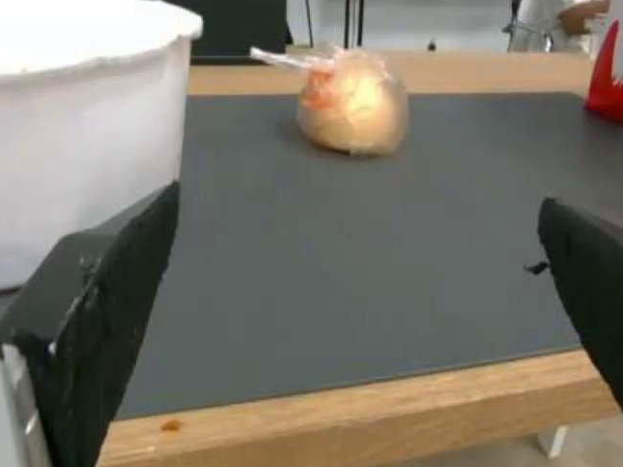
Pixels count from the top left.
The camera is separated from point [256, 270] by 12 inches.
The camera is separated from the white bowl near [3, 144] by 10 inches.
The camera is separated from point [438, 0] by 116 inches.
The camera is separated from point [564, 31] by 76 inches.
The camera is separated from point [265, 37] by 27 inches.
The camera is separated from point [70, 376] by 3 inches.
